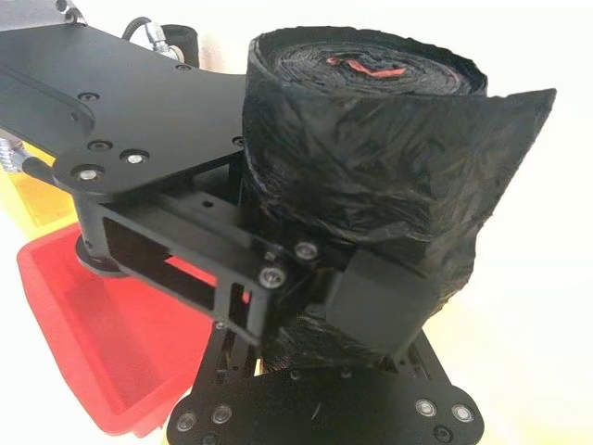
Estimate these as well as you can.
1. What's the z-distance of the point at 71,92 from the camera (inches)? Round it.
4 inches
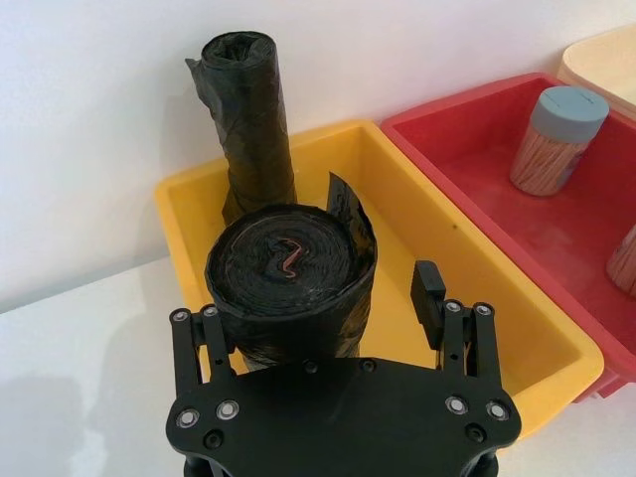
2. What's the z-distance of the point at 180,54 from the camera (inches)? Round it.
9 inches
